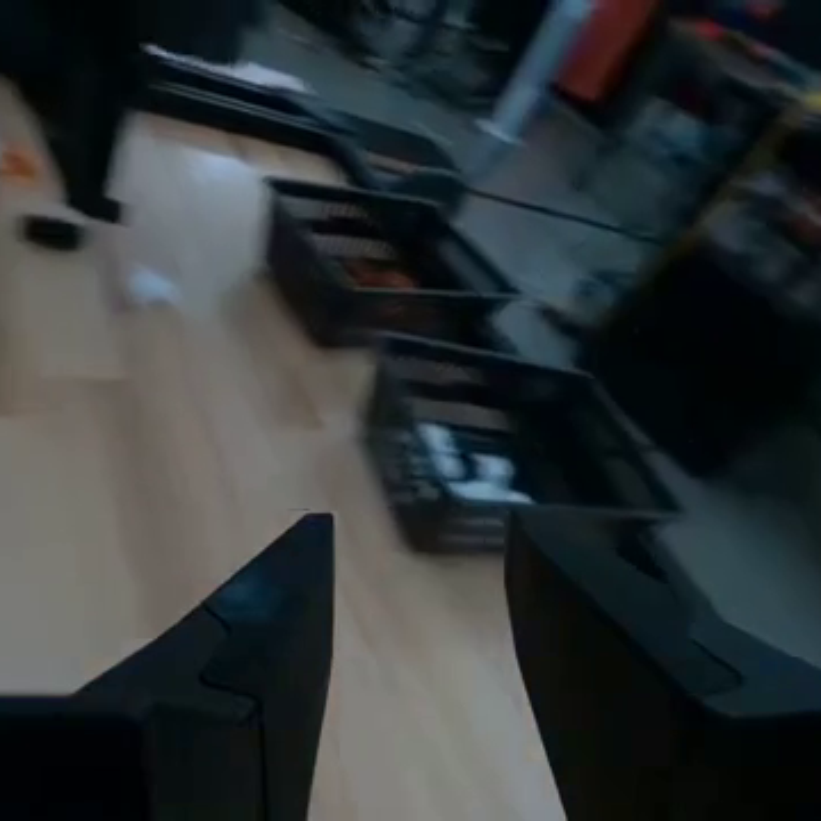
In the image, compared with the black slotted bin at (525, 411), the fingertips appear lower.
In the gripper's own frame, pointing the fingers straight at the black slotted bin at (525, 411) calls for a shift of 10 cm to the right and 10 cm down.
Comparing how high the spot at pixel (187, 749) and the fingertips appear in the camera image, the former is lower.
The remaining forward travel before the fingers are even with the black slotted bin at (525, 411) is 33 cm.
